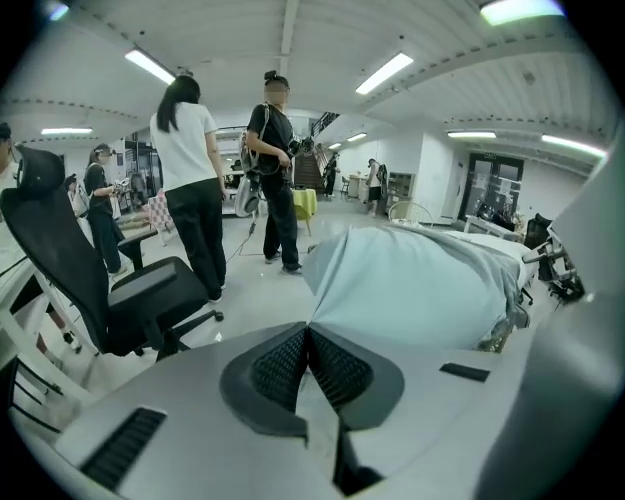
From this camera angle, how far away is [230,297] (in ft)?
3.761

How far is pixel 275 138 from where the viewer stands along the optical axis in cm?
101.3

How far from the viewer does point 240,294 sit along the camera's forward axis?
3.894 ft

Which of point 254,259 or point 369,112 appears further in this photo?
point 369,112

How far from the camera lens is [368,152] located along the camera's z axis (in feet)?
15.334

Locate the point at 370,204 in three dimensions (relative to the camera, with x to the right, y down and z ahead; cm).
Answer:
(170.0, -133.0, 416.4)

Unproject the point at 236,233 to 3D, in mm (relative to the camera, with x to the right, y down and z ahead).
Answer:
(-1293, -281, 2390)

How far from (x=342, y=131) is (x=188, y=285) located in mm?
6639

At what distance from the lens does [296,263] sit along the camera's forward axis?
58.04 inches

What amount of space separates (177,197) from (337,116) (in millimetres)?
5573

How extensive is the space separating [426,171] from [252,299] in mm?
4661

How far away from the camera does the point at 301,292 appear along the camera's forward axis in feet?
4.187

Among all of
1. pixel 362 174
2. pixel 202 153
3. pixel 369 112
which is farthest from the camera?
pixel 362 174

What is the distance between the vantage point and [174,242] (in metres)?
1.923

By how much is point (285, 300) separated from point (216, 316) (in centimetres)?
53.7

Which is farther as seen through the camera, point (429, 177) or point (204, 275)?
point (429, 177)

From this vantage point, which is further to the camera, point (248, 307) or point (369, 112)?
point (369, 112)

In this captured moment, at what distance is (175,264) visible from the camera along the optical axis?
0.672m

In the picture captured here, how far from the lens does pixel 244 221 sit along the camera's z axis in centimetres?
295.9

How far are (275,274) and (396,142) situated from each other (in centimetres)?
479.6

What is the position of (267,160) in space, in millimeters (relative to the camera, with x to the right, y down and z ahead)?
(-354, -713, 1063)

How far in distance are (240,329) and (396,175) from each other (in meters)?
4.797

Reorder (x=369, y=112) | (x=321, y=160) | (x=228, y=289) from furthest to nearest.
(x=321, y=160) → (x=369, y=112) → (x=228, y=289)
